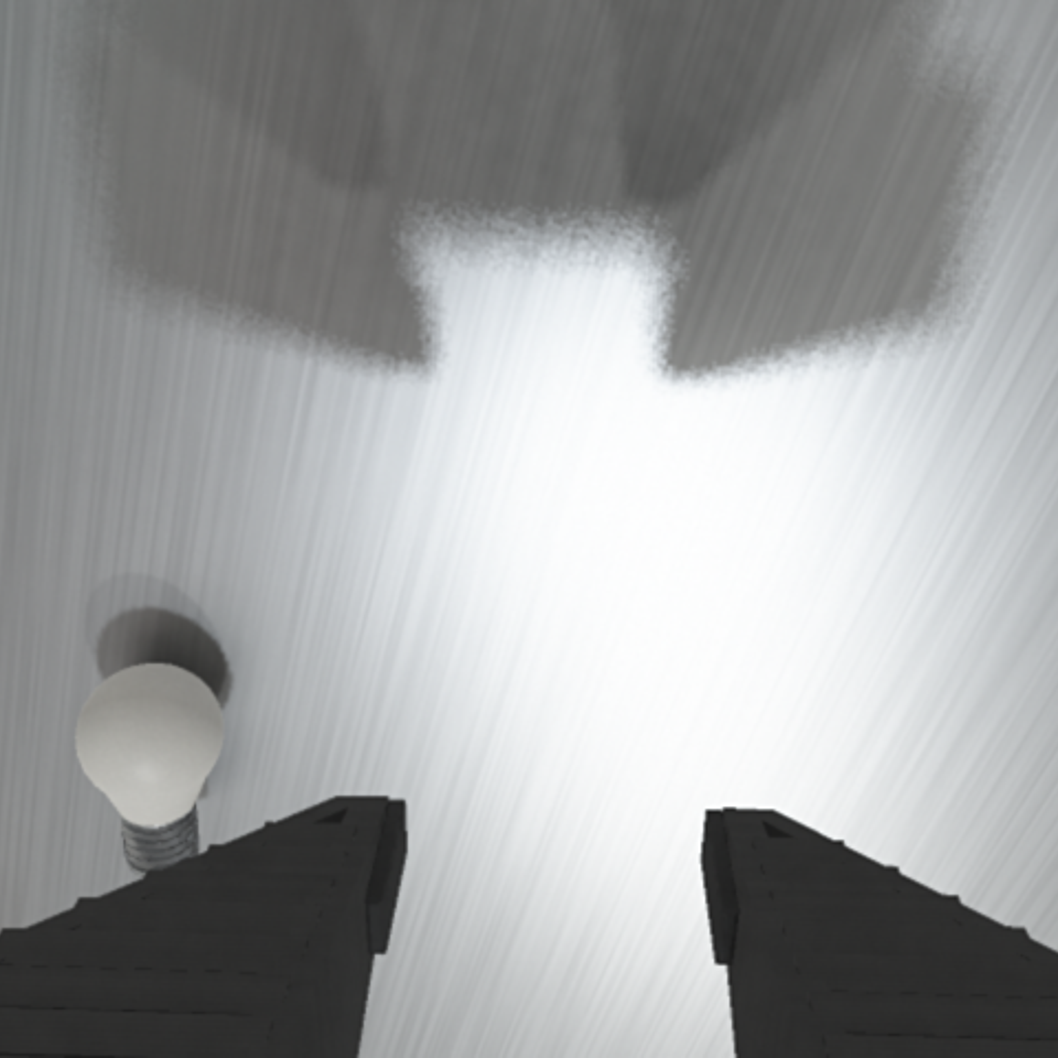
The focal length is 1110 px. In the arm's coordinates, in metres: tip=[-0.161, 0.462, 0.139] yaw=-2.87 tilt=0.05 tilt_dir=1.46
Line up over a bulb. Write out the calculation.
Bulb: pixel (153, 757)
Spot straight below the gripper: (572, 533)
Gap right in the image ≈ -0.060 m
Gap up in the image ≈ -0.029 m
Image right, in the arm's axes = (cos(yaw), sin(yaw)) = (cos(-2.87), sin(-2.87)) = (-0.963, -0.268)
Image up, in the arm's axes = (-sin(yaw), cos(yaw)) = (0.268, -0.963)
Move = gap right × image right + gap up × image up = -0.060 × (-0.963, -0.268) + (-0.029) × (0.268, -0.963) = (0.050, 0.044) m
New position = tip + move = (-0.161, 0.462) + (0.050, 0.044) = (-0.111, 0.506) m
Length of the move = √(0.050² + 0.044²) = 0.067 m
Lined up before the move (within 0.02 m)? 0.067 ≥ 0.02, so no
